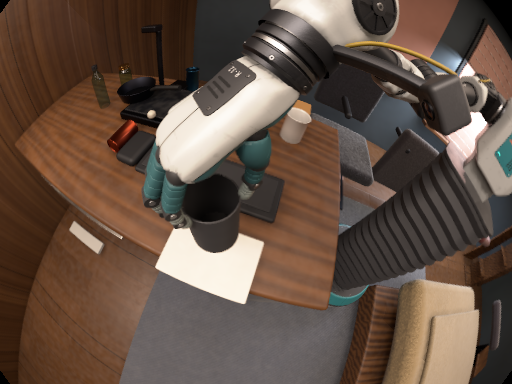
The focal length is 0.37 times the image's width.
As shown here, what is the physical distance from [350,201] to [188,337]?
1650 millimetres

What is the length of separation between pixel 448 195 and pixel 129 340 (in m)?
1.62

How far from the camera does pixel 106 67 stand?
89.9cm

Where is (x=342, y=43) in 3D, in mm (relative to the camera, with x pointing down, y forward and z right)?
(-91, 81, 53)

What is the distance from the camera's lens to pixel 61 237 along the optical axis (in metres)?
0.87

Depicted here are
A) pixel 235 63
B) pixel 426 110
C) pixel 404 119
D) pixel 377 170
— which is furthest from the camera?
pixel 404 119

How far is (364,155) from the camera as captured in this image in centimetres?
123.2

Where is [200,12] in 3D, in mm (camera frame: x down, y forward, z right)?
(-2156, 1451, -666)

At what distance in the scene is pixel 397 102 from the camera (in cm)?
168.1

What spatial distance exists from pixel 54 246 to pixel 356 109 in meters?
2.82

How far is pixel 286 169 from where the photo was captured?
604 mm

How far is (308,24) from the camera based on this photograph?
7.3cm

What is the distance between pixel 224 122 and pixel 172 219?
0.311 feet

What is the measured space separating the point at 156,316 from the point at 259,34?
1257mm

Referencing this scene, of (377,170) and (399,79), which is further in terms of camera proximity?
(377,170)

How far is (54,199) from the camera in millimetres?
836

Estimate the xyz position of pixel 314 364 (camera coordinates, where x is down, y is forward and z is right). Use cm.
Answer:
(111.2, 80.7, 37.7)

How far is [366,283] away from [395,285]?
35.44 inches

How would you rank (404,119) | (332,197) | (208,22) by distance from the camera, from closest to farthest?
1. (332,197)
2. (208,22)
3. (404,119)

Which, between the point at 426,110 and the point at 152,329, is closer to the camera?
the point at 426,110

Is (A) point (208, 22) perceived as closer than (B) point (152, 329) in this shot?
No

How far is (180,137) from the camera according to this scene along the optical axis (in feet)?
0.35

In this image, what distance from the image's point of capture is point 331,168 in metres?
0.66
